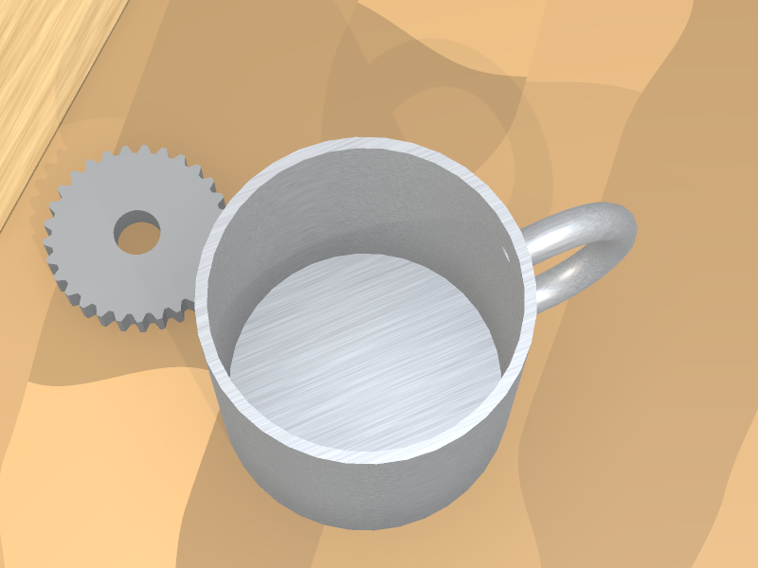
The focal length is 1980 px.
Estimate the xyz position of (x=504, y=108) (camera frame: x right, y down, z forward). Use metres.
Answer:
(0.038, -0.053, 0.593)

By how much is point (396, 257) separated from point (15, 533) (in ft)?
0.438

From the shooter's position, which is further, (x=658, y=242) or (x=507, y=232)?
(x=658, y=242)

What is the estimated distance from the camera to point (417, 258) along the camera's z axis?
0.570 meters

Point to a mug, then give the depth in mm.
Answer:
(380, 324), 568 mm

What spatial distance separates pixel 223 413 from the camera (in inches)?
20.52

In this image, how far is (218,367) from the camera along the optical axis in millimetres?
477

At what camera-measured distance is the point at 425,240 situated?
55.2 cm

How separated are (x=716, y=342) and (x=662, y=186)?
5.0cm

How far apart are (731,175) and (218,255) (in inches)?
6.88

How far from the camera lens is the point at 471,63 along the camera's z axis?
0.597m

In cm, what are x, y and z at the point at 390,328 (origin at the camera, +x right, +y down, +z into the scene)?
(0.3, 1.3, 56.8)

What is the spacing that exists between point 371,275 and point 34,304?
98mm

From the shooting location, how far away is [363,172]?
511 mm

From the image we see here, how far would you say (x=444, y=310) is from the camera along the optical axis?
57.0 centimetres

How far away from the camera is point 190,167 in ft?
1.887

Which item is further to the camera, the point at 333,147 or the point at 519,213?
the point at 519,213
